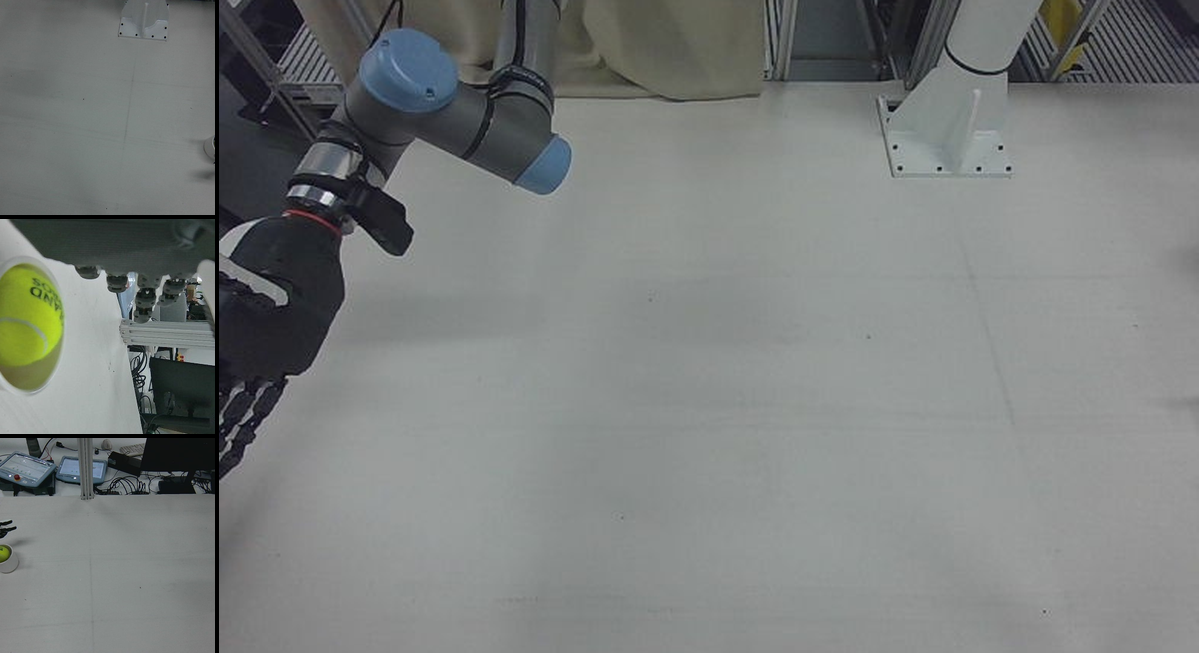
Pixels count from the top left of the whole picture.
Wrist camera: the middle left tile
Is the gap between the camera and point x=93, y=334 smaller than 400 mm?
No
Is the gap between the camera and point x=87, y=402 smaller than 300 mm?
No
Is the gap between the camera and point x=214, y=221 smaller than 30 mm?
No
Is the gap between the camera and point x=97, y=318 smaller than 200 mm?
No
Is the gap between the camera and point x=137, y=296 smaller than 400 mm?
Yes
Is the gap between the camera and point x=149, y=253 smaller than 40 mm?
No
